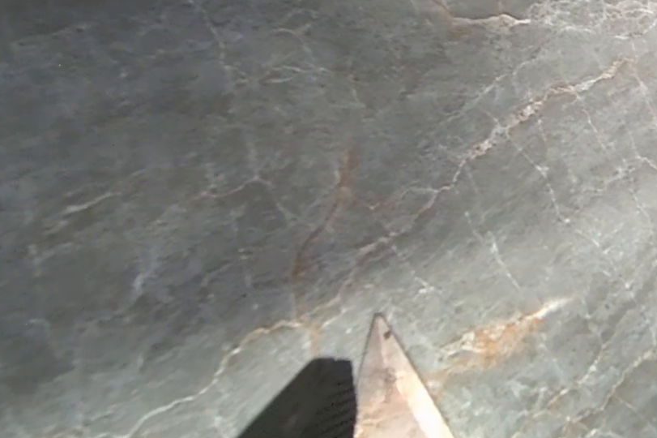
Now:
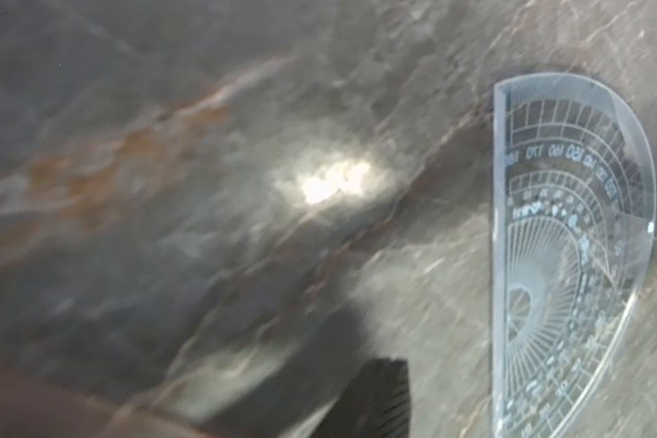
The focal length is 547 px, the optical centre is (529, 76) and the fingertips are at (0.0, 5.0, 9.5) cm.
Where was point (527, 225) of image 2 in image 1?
out of view
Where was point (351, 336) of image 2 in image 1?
out of view
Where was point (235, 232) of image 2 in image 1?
[533, 388]
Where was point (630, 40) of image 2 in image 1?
out of view
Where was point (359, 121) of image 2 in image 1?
[594, 340]
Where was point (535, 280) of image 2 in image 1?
out of view
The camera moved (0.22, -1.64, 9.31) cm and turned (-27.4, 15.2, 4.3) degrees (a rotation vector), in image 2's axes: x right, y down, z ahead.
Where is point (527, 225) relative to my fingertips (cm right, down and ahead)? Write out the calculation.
In image 1: out of view, so can't triangulate
Estimated depth ≈ 12.0 cm
Right of the camera ≈ -0.1 cm
Down from the camera ≈ 3.1 cm
From the fingertips = (right, down, depth) − fingertips = (-0.1, 3.1, 12.0) − (0.0, 5.0, 9.5) = (-0.1, -1.9, 2.5) cm
Between the fingers? no
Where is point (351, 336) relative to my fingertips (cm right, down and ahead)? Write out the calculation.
In image 1: out of view, so can't triangulate
Estimated depth ≈ 9.6 cm
Right of the camera ≈ -3.1 cm
Down from the camera ≈ 4.3 cm
From the fingertips = (right, down, depth) − fingertips = (-3.1, 4.3, 9.6) − (0.0, 5.0, 9.5) = (-3.1, -0.7, 0.1) cm
Between the fingers? maybe
